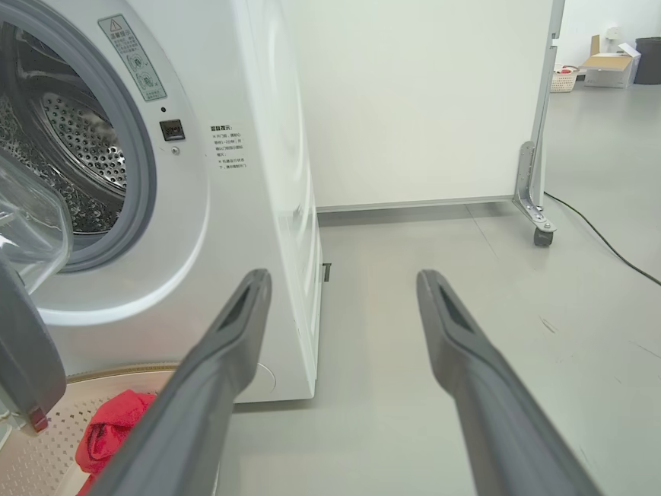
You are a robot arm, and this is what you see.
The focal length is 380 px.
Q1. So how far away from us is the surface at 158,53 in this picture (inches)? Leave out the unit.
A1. 14.6

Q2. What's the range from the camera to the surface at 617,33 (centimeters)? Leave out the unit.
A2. 285.0

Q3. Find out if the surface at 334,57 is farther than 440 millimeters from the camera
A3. yes

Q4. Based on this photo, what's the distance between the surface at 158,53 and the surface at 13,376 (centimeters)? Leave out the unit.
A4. 31.0

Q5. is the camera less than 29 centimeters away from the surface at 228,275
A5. no

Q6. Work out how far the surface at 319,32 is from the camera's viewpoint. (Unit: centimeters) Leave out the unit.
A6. 92.9

